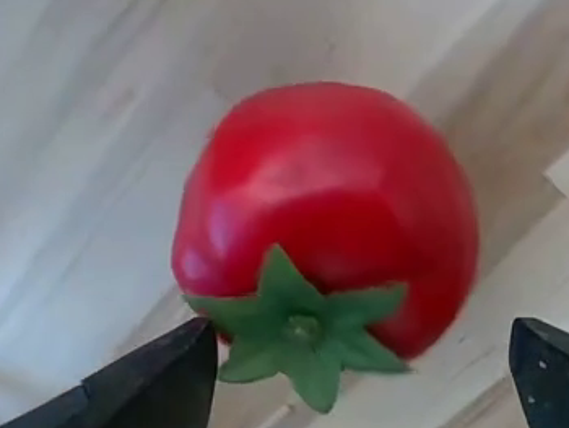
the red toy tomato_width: 64 millimetres.
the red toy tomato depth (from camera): 100 millimetres.
